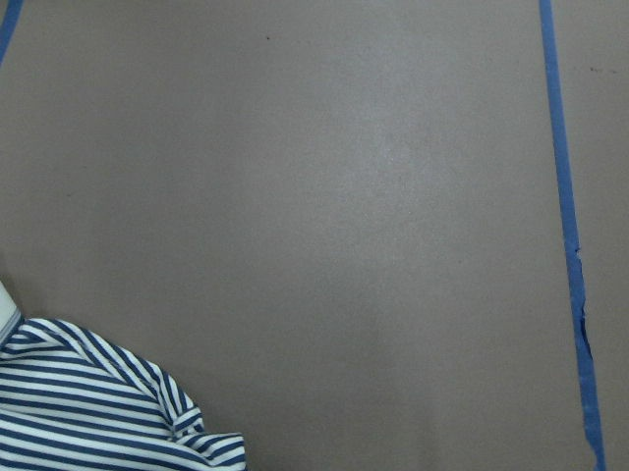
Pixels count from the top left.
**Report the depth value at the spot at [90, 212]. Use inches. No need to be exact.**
11

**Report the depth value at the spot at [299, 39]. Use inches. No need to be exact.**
13

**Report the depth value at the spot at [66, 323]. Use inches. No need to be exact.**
10

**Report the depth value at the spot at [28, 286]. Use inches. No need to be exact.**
11

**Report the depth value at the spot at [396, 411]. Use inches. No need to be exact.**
10

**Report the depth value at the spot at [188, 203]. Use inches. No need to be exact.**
11

